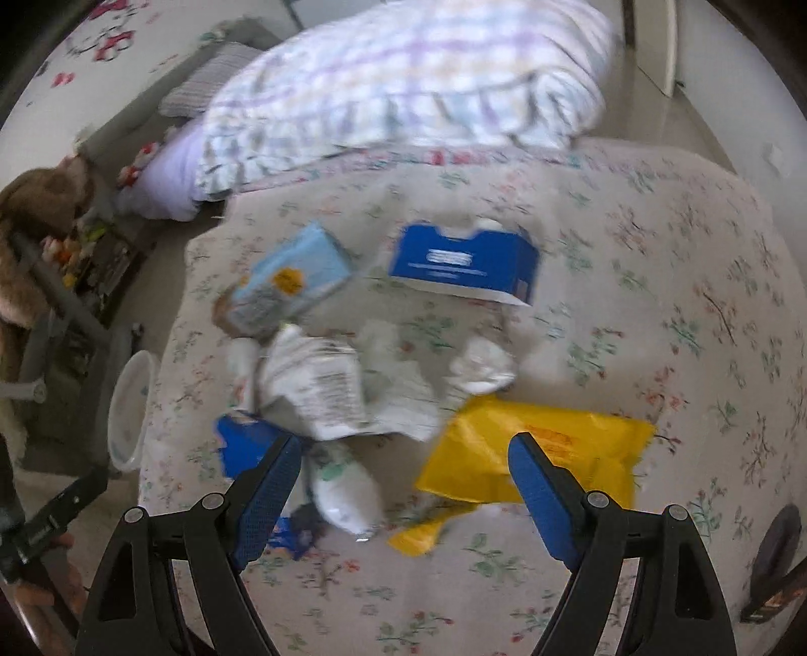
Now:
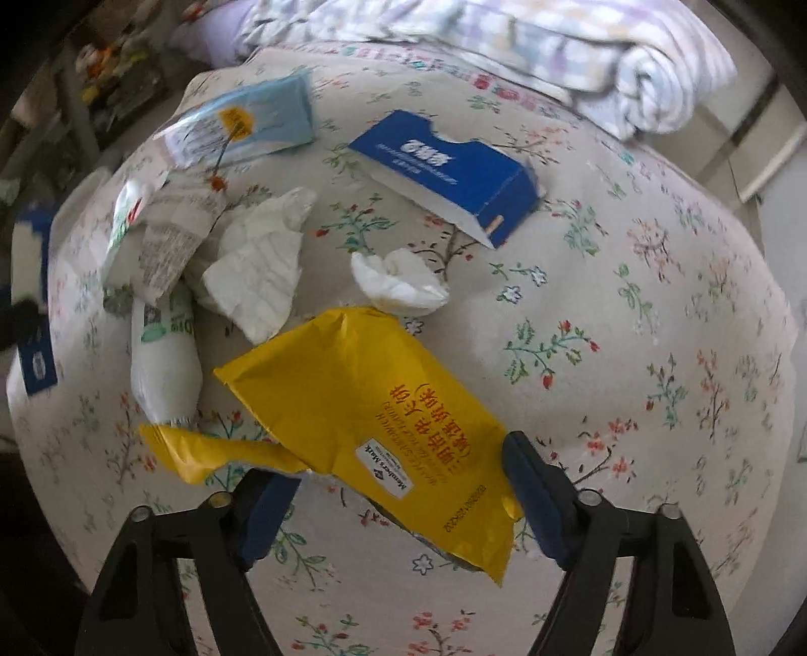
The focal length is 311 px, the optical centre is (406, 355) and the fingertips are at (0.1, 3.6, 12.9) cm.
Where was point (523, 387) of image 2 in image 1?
[591, 386]
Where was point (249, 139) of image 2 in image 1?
[303, 291]
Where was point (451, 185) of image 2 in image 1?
[483, 277]
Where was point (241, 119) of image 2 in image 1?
[292, 278]
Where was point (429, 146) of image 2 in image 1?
[451, 251]
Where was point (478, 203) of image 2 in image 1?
[508, 283]
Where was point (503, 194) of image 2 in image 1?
[519, 265]
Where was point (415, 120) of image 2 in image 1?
[424, 230]
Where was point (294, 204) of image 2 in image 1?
[389, 339]
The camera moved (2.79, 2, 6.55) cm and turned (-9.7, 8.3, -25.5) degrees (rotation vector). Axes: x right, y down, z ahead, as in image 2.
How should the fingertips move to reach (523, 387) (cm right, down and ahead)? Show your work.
In image 1: (591, 386)
Lens distortion: too large to triangulate
Depth: about 13.8 cm
Right of the camera: about 5.5 cm
Down from the camera: about 1.5 cm
Offset = (right, down, depth) - fingertips = (5.5, 1.5, 13.8) - (0.1, 3.6, 12.9) = (5.4, -2.1, 0.9) cm
Between the fingers? no
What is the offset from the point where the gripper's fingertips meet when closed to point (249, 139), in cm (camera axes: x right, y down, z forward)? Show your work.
In image 1: (303, 291)
Lens distortion: too large to triangulate
Depth: about 15.2 cm
Right of the camera: about -10.6 cm
Down from the camera: about -14.5 cm
Offset = (right, down, depth) - fingertips = (-10.6, -14.5, 15.2) - (0.1, 3.6, 12.9) = (-10.7, -18.1, 2.3) cm
Between the fingers? no
